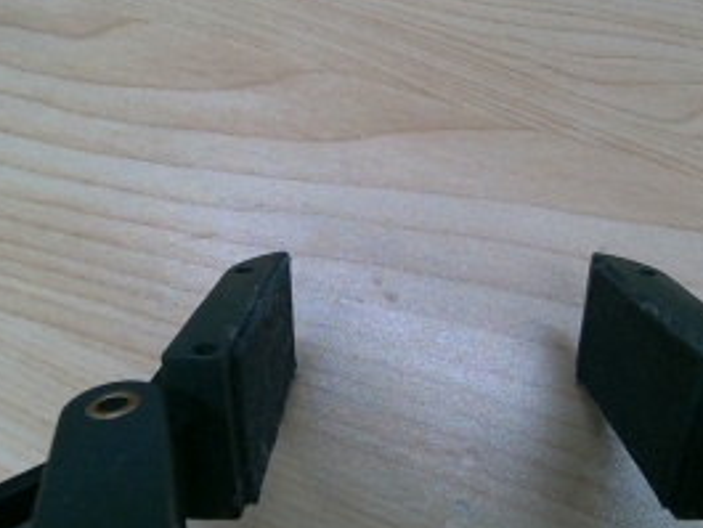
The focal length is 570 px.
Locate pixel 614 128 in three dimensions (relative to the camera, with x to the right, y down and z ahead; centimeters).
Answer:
(6.2, -3.2, 13.2)

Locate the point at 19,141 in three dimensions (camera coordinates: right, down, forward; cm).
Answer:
(-7.8, -2.9, 13.9)

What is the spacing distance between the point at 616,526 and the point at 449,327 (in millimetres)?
44

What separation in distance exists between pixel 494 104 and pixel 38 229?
4.22 inches

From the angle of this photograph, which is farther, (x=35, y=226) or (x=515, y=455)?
(x=35, y=226)

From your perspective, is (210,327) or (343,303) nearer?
(210,327)

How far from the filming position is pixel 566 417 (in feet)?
0.33

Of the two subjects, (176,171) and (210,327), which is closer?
(210,327)

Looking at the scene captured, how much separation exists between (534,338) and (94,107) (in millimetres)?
117

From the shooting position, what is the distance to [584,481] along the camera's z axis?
0.09 meters

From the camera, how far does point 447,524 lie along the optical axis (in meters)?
0.09

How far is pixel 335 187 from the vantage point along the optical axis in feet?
0.42

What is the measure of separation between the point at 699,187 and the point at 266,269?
0.325 ft

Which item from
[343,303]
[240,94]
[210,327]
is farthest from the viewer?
[240,94]

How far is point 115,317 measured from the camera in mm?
115

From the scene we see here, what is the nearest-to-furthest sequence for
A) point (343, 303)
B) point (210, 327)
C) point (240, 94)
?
point (210, 327)
point (343, 303)
point (240, 94)

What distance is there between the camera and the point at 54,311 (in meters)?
0.12

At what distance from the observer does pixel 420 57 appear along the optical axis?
0.15 metres

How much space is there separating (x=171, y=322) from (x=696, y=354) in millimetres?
90

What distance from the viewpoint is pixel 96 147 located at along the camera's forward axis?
0.14m

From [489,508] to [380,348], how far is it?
1.33 inches

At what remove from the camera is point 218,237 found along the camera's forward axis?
4.84 inches

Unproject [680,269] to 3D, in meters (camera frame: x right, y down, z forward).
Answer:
(0.067, 0.001, 0.113)
